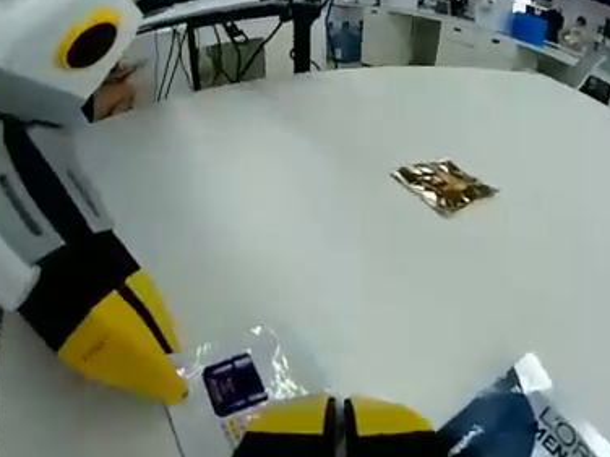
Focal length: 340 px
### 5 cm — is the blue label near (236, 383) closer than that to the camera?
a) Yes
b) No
b

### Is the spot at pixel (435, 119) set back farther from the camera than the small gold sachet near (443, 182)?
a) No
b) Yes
b

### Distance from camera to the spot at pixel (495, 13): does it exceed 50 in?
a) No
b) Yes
b

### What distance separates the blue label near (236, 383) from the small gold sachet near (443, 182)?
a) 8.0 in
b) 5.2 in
a

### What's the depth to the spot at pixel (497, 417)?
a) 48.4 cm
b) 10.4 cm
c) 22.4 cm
b

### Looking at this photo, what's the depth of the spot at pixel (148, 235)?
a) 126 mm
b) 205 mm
b

